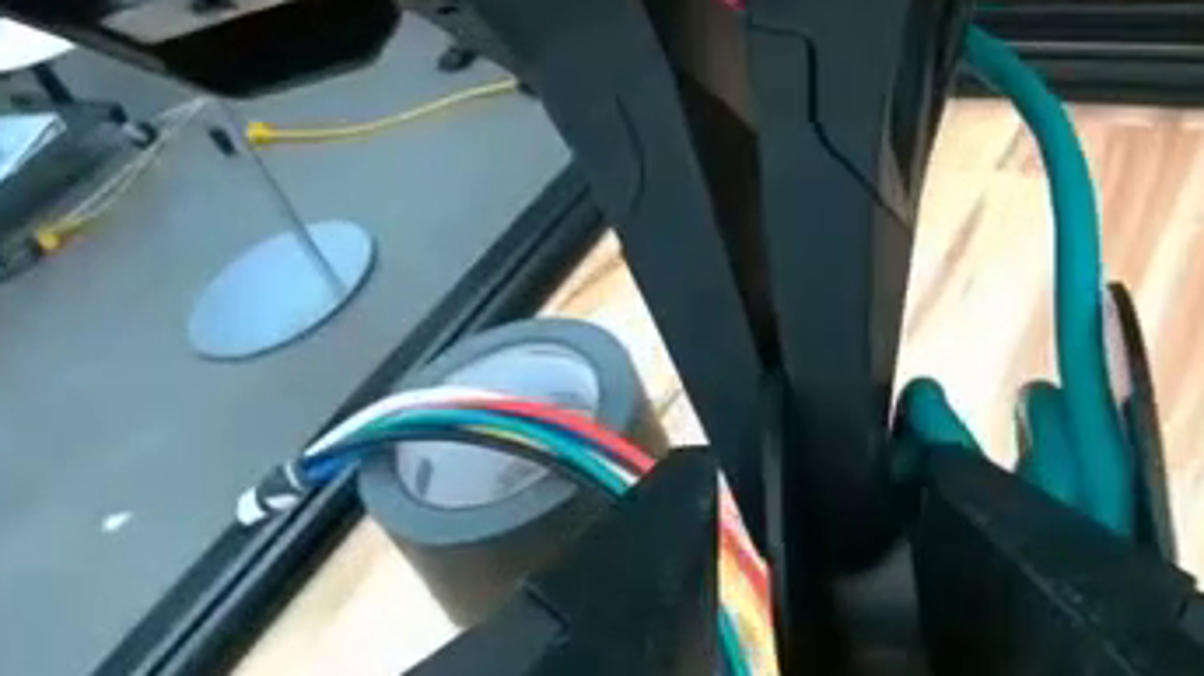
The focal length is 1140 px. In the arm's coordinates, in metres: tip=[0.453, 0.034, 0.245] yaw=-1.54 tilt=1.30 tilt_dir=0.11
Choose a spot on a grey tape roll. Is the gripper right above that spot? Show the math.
Grey tape roll: at (477, 513)
Where the gripper would land: (797, 514)
Error right in the picture ≈ -0.129 m
Error up in the picture ≈ 0.182 m
Picture right, in the arm's axes = (cos(yaw), sin(yaw)) = (cos(-1.54), sin(-1.54)) = (0.031, -1.000)
Picture up, in the arm's axes = (-sin(yaw), cos(yaw)) = (1.000, 0.031)
Move = error right × picture right + error up × picture up = -0.129 × (0.031, -1.000) + 0.182 × (1.000, 0.031) = (0.178, 0.135) m
New position = tip + move = (0.453, 0.034) + (0.178, 0.135) = (0.631, 0.169) m
Distance to move = √(0.178² + 0.135²) = 0.223 m
Lined up (within 0.02 m)? 0.223 ≥ 0.02, so no
